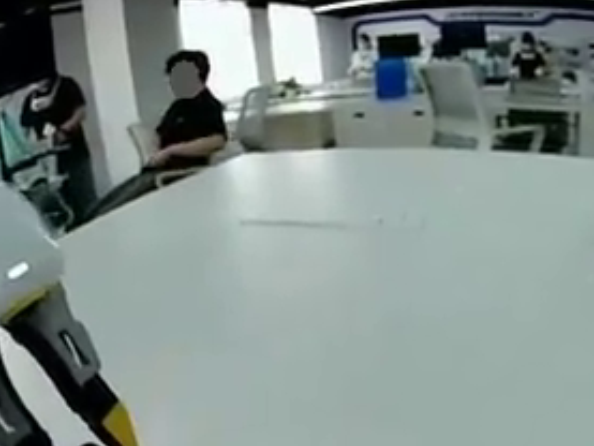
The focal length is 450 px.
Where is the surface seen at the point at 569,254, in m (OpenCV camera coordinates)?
(0.306, 0.026, 0.448)

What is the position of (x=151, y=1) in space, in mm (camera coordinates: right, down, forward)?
(-1339, -2015, 3583)

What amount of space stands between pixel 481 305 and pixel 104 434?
322mm

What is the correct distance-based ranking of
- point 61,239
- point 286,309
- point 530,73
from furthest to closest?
point 530,73
point 61,239
point 286,309

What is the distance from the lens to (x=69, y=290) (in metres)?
0.578

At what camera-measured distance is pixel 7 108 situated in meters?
1.625

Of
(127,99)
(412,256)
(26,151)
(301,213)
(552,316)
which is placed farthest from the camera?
(127,99)

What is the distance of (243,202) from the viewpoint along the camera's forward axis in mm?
830

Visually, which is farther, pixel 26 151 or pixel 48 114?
pixel 48 114

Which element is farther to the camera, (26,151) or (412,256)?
(26,151)

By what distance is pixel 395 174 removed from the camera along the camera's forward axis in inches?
34.74

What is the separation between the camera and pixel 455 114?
2.053 meters

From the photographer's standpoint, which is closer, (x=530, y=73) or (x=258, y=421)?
(x=258, y=421)

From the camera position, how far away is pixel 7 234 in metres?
0.167

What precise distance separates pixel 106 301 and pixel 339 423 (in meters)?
0.363

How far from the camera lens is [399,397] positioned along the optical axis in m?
0.281

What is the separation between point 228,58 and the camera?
5.087 m

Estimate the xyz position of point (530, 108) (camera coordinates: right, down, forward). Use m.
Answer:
(1.285, -0.705, 2.289)

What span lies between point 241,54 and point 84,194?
3406 millimetres

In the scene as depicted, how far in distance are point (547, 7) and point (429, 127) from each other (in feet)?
11.630

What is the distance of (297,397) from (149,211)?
2.321ft

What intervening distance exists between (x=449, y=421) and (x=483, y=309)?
14.5 cm

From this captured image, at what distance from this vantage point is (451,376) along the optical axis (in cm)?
29.2
